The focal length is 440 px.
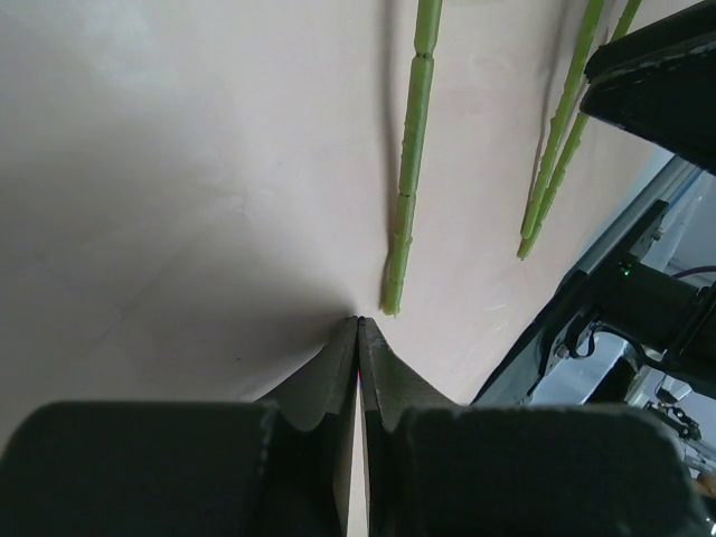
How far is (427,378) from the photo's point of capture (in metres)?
0.228

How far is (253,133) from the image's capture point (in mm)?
91

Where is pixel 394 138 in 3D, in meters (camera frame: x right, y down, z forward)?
(0.011, -0.041, 0.122)

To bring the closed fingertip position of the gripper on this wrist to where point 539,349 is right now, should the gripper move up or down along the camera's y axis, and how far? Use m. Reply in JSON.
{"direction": "down", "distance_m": 0.037}

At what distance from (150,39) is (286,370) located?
97 millimetres

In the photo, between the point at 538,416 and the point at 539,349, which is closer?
the point at 538,416

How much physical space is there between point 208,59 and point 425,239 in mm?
99

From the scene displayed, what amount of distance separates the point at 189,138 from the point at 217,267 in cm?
3.0

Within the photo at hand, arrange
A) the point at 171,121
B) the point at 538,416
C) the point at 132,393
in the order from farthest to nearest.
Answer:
the point at 132,393, the point at 171,121, the point at 538,416

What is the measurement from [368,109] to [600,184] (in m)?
0.233

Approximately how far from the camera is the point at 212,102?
83 millimetres

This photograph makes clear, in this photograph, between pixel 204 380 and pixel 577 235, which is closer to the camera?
pixel 204 380

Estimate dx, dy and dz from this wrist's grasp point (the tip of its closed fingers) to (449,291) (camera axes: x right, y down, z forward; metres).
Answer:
(0.044, -0.013, 0.045)

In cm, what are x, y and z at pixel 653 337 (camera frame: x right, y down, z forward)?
(24.7, 4.4, 35.1)

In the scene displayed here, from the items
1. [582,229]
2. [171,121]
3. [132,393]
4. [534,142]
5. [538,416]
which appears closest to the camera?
[538,416]

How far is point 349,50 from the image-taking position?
98 millimetres

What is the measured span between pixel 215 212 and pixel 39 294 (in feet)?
0.116

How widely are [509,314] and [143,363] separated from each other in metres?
0.231

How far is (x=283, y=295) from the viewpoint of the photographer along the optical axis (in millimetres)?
120

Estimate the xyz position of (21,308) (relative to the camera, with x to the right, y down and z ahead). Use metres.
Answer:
(-0.059, 0.004, 0.077)

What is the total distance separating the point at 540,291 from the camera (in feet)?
1.002

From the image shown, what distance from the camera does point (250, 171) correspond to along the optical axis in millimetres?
95

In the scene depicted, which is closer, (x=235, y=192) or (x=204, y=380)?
(x=235, y=192)

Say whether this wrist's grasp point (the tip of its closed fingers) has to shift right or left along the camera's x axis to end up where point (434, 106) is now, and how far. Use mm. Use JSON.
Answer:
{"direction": "right", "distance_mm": 25}

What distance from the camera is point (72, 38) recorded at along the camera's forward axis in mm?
64

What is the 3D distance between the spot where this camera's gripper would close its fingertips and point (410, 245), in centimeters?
3.7

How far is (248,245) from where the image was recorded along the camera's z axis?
104 mm
